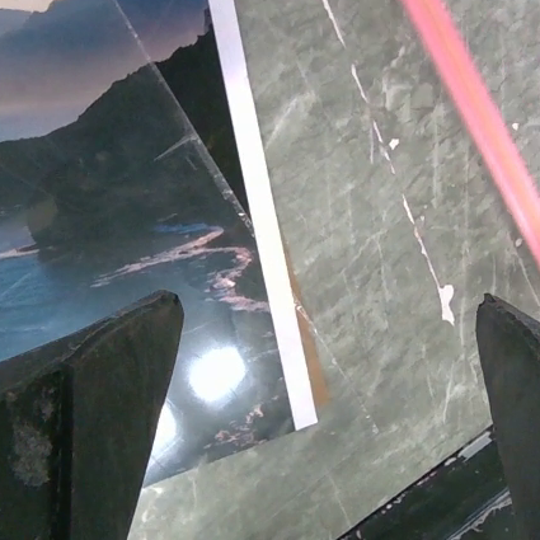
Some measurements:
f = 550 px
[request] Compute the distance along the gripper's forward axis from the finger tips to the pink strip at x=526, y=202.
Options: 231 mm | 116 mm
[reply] 231 mm
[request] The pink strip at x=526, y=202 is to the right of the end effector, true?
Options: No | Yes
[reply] Yes
